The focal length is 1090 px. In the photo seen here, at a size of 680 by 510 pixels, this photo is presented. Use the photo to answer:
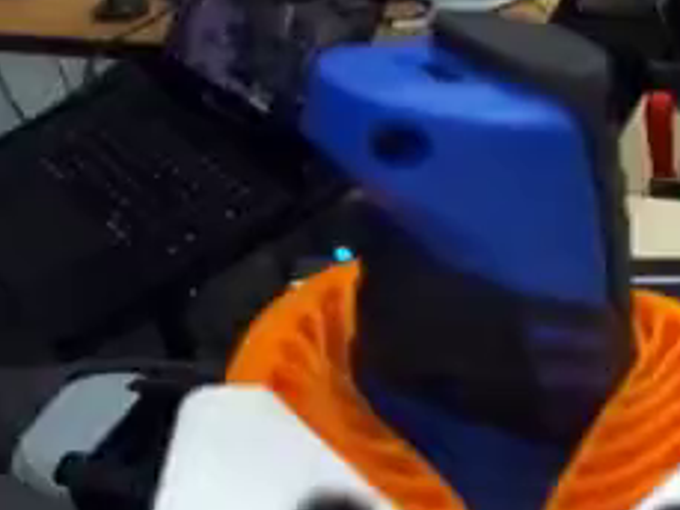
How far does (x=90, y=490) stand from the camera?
38.4 cm

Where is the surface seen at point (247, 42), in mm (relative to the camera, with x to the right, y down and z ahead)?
(-86, -203, 1046)

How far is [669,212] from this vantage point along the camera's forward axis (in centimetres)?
86.7

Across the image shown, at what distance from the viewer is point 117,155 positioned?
106.8 centimetres

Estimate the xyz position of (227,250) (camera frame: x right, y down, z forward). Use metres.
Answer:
(-0.091, -0.004, 0.913)

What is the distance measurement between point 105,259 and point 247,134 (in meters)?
0.186

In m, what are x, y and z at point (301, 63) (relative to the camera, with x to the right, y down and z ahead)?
(-0.033, -0.172, 0.983)

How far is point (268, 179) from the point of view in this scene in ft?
3.186

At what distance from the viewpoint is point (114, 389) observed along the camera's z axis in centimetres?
42.2

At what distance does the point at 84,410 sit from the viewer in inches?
16.33

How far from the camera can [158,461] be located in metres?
0.391

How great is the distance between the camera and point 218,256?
35.83 inches

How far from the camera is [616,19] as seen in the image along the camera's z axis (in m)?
2.693

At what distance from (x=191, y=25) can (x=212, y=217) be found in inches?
10.53

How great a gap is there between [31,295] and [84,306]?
0.056m
